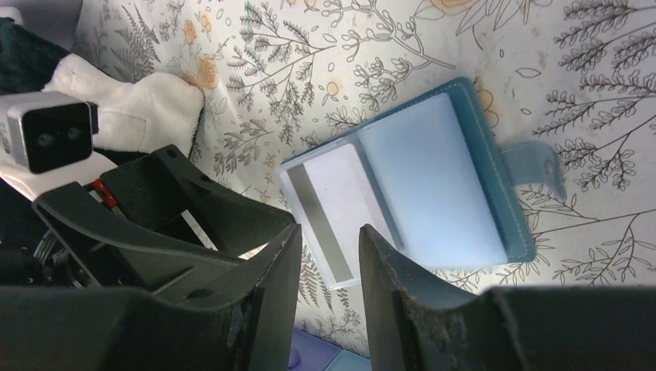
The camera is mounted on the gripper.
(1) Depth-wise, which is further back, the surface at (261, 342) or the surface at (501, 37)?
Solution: The surface at (501, 37)
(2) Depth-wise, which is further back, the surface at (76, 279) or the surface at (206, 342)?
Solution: The surface at (76, 279)
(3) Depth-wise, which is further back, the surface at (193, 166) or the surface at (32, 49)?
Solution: The surface at (32, 49)
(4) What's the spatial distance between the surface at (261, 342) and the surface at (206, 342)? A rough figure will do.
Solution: 2 centimetres
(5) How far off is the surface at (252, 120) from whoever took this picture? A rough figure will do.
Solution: 28 centimetres
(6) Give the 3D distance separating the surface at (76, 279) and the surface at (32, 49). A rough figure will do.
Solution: 24 centimetres
